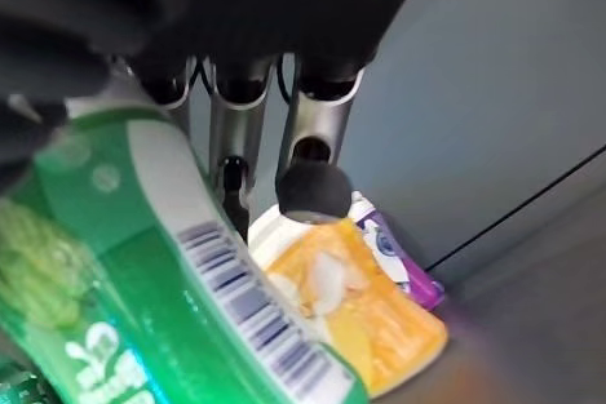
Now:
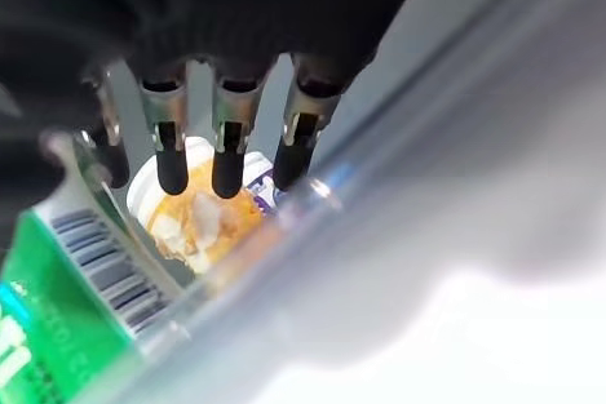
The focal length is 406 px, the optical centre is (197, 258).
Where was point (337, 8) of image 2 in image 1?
on the gripper
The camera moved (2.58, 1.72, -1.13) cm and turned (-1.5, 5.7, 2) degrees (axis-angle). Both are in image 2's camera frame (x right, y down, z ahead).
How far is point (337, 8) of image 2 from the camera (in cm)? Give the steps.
Match in image 1: it moves with the camera, so can't triangulate
Depth by eye ≈ 6.3 cm
